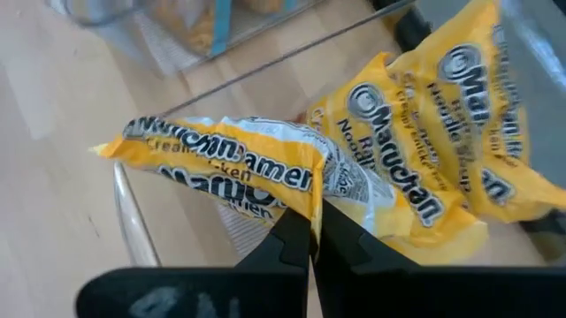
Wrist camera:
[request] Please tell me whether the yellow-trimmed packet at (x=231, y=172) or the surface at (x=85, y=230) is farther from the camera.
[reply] the surface at (x=85, y=230)
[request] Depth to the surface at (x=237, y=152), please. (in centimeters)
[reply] 10.3 cm
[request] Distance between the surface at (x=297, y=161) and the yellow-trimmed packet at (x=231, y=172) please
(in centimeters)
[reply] 2.4 cm
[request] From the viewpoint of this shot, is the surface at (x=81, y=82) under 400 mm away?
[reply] yes
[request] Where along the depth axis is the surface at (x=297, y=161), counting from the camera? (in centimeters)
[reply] 9.8 cm
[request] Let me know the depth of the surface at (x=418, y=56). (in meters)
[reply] 0.177 m
